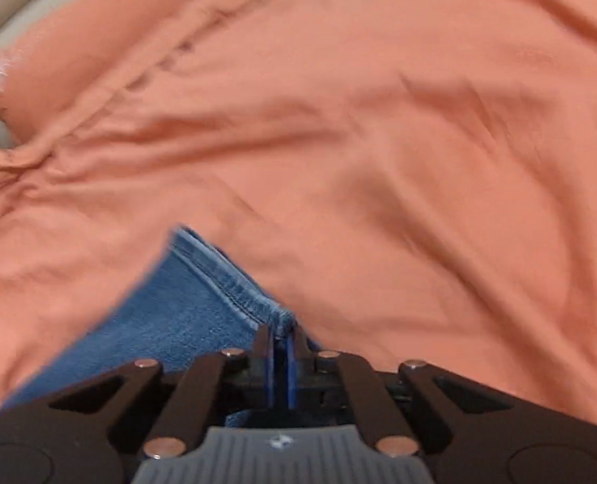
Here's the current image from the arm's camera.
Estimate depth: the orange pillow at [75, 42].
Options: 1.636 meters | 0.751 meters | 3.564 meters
0.751 meters
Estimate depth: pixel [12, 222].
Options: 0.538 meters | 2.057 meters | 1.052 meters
0.538 meters
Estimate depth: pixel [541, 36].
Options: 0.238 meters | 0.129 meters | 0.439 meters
0.238 meters
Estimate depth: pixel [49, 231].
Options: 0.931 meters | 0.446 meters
0.446 meters
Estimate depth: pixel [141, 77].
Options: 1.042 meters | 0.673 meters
0.673 meters
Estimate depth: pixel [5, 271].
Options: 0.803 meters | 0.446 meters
0.446 meters
